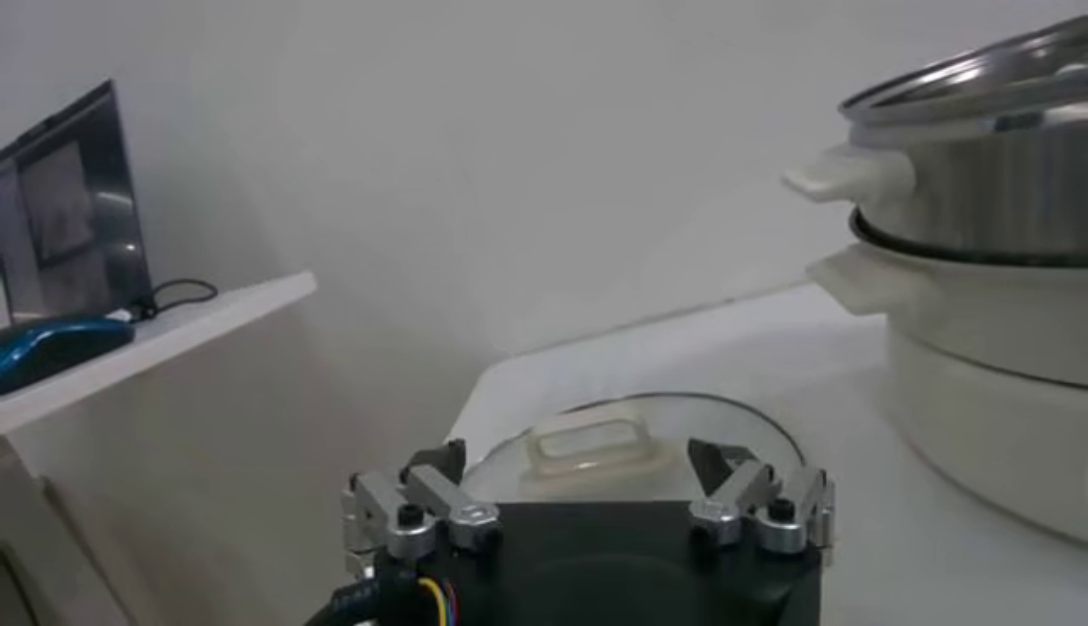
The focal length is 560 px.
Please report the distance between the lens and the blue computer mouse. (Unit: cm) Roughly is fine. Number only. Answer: 36
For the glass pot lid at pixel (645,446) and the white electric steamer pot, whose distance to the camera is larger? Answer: glass pot lid
